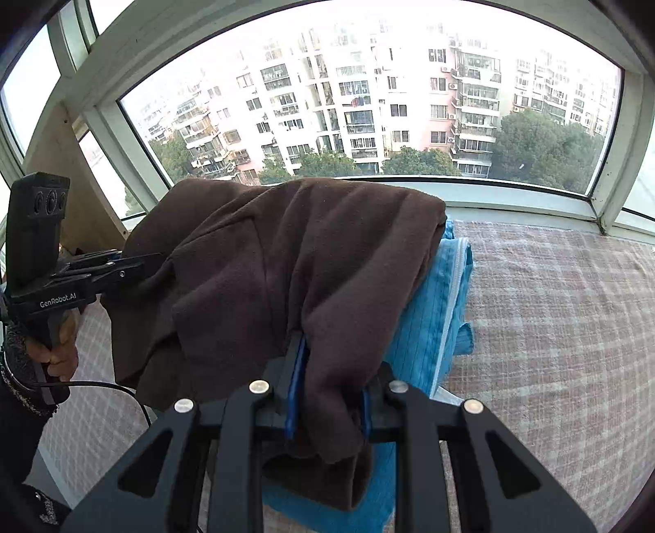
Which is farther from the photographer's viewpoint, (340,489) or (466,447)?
(340,489)

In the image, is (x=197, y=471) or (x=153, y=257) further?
(x=153, y=257)

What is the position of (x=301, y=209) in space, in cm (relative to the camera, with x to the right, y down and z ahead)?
(-1.3, -3.2, 11.9)

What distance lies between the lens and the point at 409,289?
0.297 feet

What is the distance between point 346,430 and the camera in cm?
7.5

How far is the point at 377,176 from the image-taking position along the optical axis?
0.368 m

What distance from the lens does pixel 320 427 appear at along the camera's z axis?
7.6cm

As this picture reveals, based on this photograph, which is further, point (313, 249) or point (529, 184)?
point (529, 184)

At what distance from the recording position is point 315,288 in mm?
100

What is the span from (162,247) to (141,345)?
2.97 inches

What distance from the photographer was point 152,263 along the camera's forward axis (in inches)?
6.17

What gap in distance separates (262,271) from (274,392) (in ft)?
0.223

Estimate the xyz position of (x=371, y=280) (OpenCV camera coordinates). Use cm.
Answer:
(1.6, 0.2, 9.1)

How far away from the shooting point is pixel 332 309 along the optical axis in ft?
0.302

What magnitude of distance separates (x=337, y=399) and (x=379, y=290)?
4.1 cm

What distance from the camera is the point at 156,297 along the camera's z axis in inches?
6.00

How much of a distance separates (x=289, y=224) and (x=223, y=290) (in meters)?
0.050

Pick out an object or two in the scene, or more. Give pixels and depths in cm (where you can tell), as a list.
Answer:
- pink checked bed cover [553, 328]
- wooden board [57, 164]
- brown garment [287, 254]: 12.0 cm
